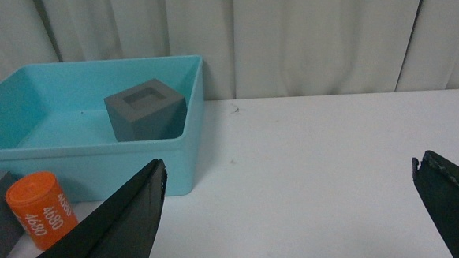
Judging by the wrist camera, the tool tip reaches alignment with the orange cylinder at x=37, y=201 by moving down.
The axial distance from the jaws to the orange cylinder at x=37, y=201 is 5.7 inches.
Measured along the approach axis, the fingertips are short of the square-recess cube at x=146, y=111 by 11.6 inches.
